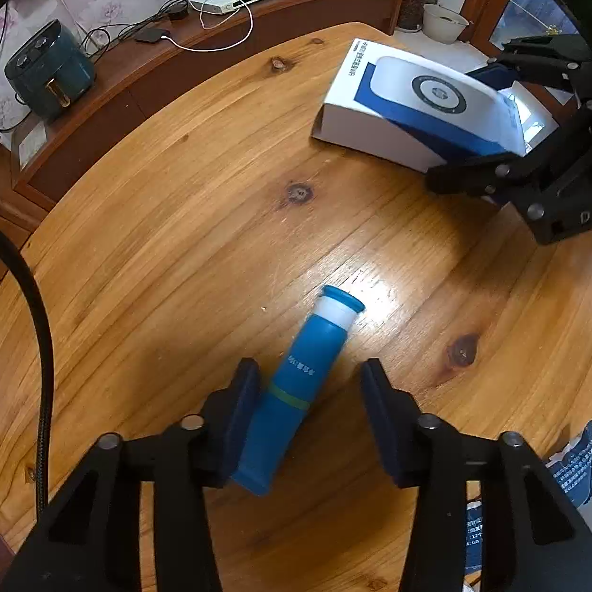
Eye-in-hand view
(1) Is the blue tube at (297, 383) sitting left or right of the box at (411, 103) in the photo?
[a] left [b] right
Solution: [a] left
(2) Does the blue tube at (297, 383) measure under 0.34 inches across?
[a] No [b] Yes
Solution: [a] No
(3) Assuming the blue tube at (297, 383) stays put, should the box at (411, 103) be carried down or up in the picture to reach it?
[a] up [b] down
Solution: [b] down
